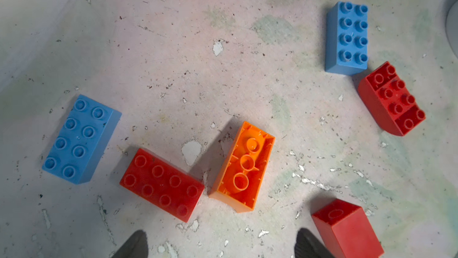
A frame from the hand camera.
What is the fingertip distance to the red lego seen at x=161, y=184, in mm? Reply in plain English.
Answer: The red lego seen at x=161, y=184 sits 89 millimeters from the gripper's fingertips.
nearest to the jaws — the upside-down orange lego seen at x=242, y=167 or the blue lego seen at x=80, y=138? Reply in plain English.
Answer: Between the upside-down orange lego seen at x=242, y=167 and the blue lego seen at x=80, y=138, my fingertips are closest to the upside-down orange lego.
